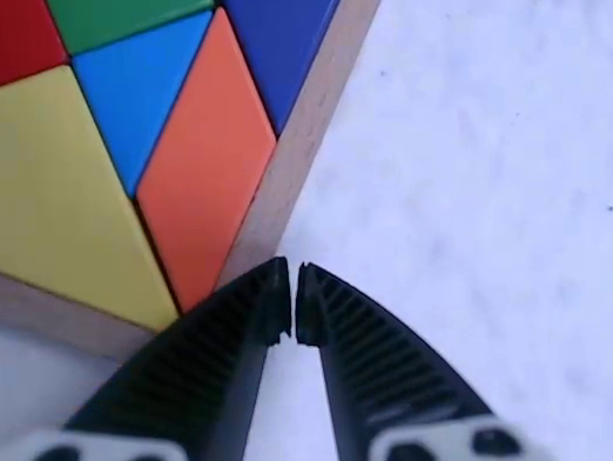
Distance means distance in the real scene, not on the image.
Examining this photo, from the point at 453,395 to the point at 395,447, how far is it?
1.7 cm

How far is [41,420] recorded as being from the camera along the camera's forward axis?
126mm

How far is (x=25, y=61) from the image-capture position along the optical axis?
123 millimetres

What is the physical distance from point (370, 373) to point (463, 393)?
16 millimetres

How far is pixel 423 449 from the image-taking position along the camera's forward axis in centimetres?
7.7

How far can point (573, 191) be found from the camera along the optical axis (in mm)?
134

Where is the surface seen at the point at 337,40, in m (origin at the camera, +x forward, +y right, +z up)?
(0.126, 0.007, 0.045)

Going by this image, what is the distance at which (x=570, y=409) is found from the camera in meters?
0.134

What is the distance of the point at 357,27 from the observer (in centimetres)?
12.7

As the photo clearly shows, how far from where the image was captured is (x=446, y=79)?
0.438 feet

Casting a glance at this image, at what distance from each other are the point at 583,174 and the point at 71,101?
12.7 centimetres

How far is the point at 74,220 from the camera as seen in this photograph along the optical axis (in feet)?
0.407

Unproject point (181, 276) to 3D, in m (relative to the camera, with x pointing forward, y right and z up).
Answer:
(0.124, -0.029, -0.011)

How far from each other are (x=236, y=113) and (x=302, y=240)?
0.034 metres

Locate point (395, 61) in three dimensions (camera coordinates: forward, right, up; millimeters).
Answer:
(133, 23, 43)

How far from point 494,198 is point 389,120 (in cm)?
3.4

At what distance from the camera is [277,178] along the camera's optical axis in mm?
125

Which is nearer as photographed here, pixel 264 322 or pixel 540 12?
pixel 264 322

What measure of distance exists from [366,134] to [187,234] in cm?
5.0
